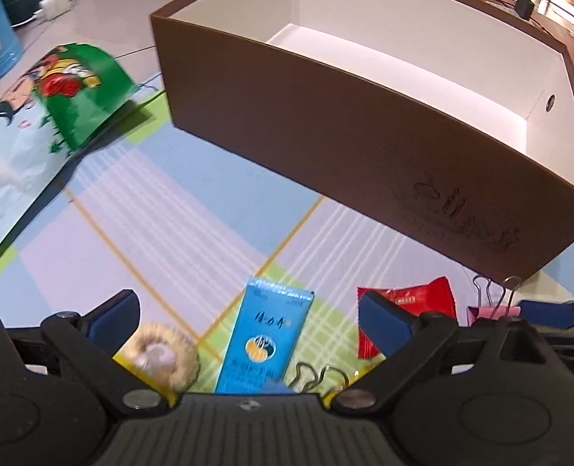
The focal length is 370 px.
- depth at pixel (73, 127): 0.273 meters.
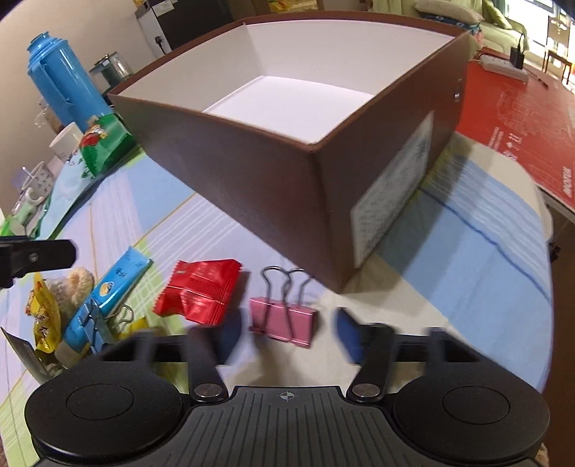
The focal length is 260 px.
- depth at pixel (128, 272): 0.222 meters.
